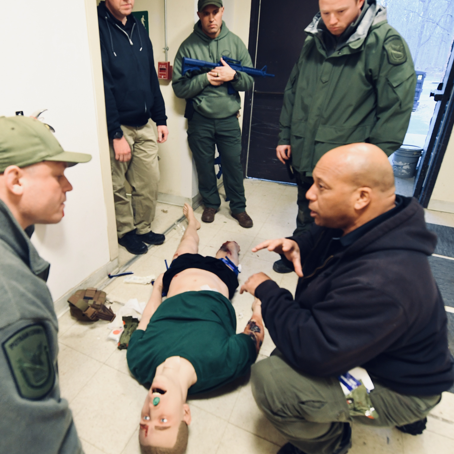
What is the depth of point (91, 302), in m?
1.839
